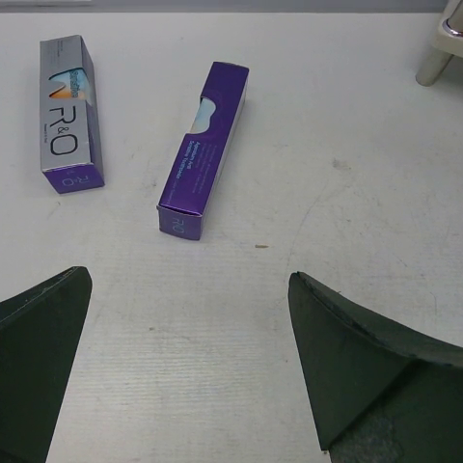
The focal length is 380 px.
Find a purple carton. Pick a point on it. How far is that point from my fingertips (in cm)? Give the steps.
Where the fingertips would meet: pixel (187, 279), depth ≈ 14.9 cm
Purple carton: pixel (201, 156), depth ≈ 33.9 cm
Forward = object depth − fingertip depth = 33.9 − 14.9 = 19.0 cm
Right of the fingertips ≈ 0.6 cm
Down from the fingertips ≈ -8.8 cm
Distance = √(forward² + right² + down²) = √(19.0² + 0.6² + (-8.8)²) = 20.9 cm
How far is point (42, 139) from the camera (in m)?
0.360
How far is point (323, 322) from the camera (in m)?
0.107
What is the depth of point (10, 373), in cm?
9.0
